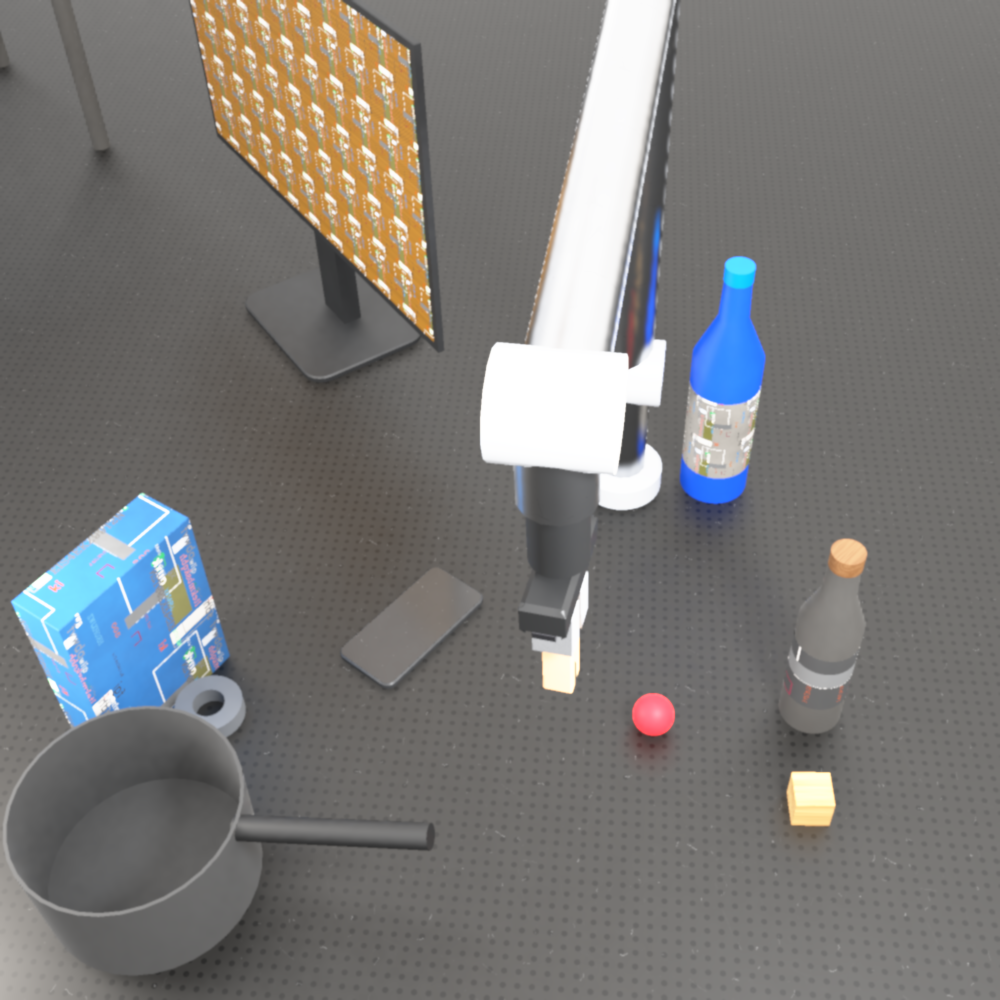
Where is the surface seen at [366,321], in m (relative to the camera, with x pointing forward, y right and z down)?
(1.687, -0.178, -0.238)

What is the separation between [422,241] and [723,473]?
419mm

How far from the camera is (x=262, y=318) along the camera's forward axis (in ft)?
5.57

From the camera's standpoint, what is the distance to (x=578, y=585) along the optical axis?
0.82 metres

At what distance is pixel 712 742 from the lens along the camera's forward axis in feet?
4.02

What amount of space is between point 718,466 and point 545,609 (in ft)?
2.16

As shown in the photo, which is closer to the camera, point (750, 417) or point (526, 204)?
point (750, 417)

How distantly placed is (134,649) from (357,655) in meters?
0.23

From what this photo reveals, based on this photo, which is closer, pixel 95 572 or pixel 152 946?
pixel 152 946

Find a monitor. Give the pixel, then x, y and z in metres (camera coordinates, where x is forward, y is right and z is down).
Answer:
(335, 166), at (1.452, -0.189, -0.383)

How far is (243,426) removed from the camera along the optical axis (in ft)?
5.13

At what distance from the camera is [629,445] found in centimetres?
139.6

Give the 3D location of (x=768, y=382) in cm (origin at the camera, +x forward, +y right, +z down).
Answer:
(159.3, 33.8, -14.8)

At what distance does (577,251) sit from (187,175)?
135.7cm

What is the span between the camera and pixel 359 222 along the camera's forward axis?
1.46m

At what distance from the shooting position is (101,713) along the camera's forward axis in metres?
1.17

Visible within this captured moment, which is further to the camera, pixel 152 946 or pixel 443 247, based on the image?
pixel 443 247

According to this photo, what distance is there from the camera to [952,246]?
1.79 meters
